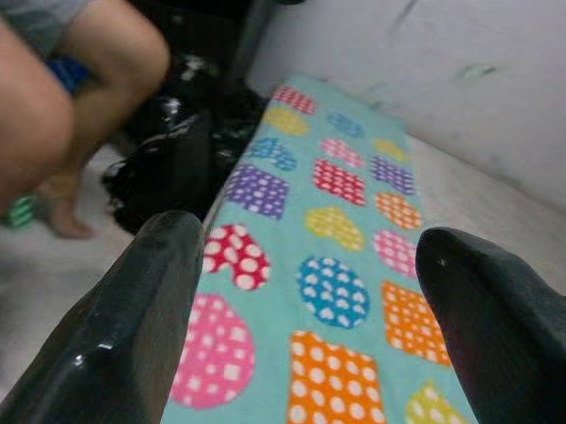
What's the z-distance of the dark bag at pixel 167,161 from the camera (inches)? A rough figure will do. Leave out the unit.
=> 35
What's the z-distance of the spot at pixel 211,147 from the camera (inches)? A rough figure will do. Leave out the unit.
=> 35
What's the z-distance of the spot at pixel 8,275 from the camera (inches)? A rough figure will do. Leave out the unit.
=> 33
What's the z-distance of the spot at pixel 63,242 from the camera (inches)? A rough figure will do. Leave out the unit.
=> 36
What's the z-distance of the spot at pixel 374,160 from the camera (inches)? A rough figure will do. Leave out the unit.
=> 40
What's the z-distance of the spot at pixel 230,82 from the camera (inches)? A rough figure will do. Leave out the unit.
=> 40
